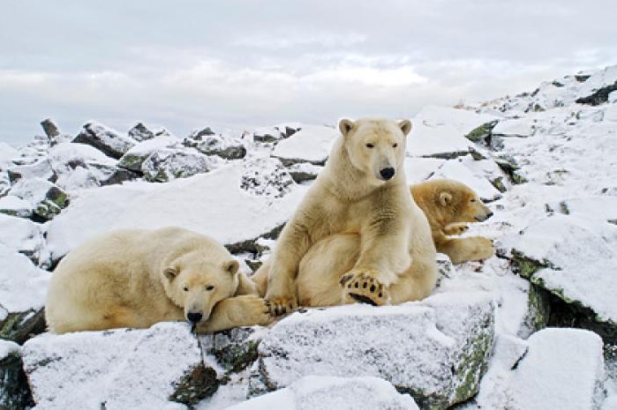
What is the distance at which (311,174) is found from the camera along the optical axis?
930 centimetres

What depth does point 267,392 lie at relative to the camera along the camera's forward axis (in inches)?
122

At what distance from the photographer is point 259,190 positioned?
7.67m

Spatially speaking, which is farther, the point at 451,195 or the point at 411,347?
the point at 451,195

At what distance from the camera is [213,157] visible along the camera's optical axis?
37.5ft

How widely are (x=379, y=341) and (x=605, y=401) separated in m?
1.71

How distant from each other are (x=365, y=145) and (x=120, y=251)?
7.47 feet

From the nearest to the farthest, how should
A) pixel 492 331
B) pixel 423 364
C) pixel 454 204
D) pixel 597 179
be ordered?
pixel 423 364
pixel 492 331
pixel 454 204
pixel 597 179

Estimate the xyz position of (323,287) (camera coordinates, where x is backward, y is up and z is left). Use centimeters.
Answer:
(-383, -62, -11)

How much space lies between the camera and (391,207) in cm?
394

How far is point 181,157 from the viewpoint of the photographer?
10.4m

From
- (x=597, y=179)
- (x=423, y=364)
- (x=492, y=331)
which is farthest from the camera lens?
(x=597, y=179)

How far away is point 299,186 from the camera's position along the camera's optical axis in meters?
7.97

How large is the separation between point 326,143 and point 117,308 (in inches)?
321

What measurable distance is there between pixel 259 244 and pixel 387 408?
13.2 ft

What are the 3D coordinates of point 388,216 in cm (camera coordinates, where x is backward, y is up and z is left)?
(-390, -9, -61)

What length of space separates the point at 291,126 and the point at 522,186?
7.94 m

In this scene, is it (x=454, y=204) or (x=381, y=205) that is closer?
(x=381, y=205)

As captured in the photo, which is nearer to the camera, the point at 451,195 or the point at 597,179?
the point at 451,195

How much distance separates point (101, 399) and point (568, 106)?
16.5m

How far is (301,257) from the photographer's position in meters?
4.08

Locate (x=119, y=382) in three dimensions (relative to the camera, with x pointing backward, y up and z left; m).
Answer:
(-3.28, -1.14, 1.21)

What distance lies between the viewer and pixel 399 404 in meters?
2.57
